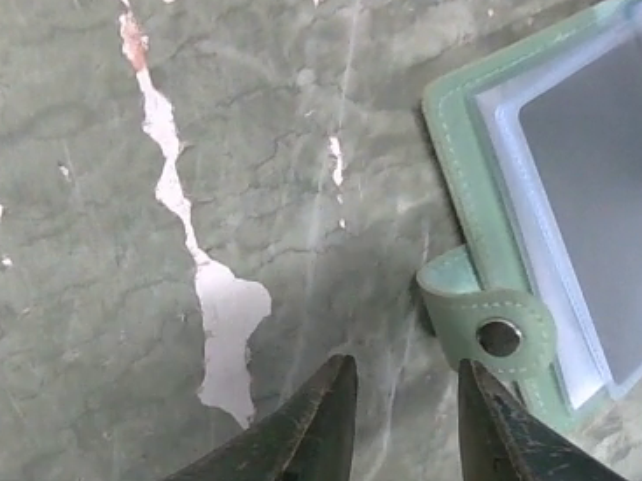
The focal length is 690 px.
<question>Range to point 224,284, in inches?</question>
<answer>5.9</answer>
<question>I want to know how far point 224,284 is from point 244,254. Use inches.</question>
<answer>0.3</answer>
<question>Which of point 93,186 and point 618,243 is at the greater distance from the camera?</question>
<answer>point 618,243</answer>
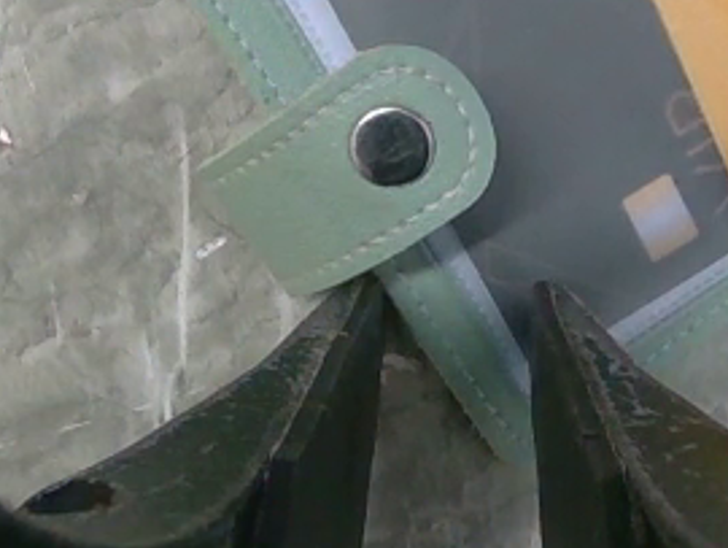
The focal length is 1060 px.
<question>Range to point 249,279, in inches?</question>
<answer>6.0</answer>
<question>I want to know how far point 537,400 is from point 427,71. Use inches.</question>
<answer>1.8</answer>
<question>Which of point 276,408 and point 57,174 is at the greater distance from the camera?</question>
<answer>point 57,174</answer>
